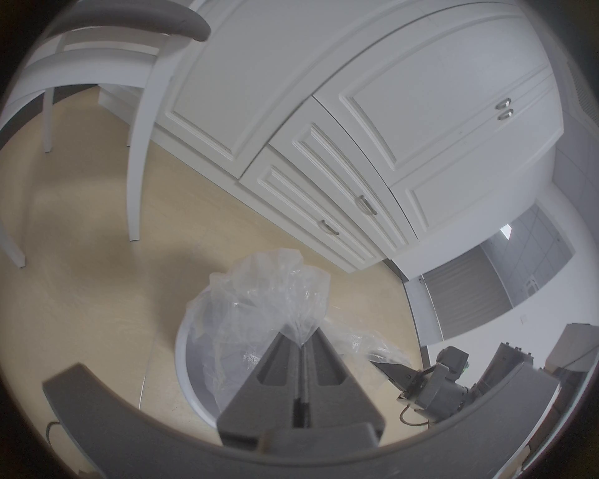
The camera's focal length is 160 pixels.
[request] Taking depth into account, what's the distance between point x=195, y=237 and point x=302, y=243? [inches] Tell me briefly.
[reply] That's roughly 18.6 in.
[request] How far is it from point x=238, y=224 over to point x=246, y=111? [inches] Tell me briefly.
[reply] I get 14.5 in.
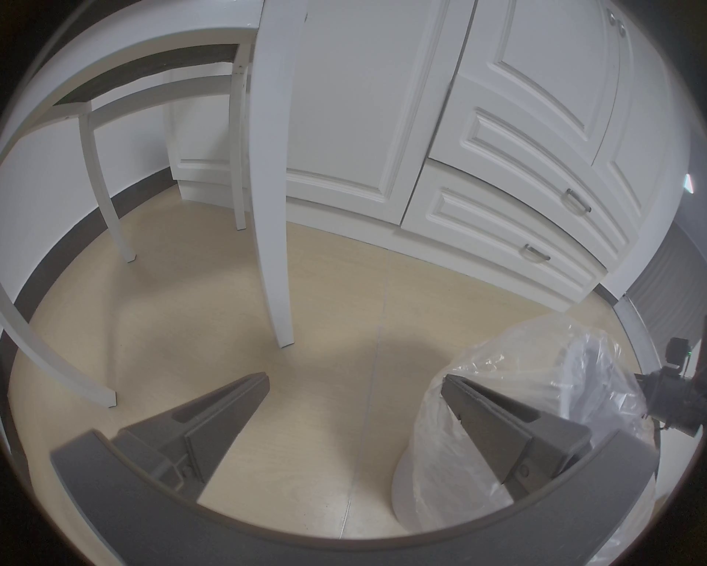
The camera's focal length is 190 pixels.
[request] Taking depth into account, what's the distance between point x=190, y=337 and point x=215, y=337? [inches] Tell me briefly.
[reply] That's roughly 1.9 in.
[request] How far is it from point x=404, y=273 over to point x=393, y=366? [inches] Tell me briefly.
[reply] I get 9.7 in.
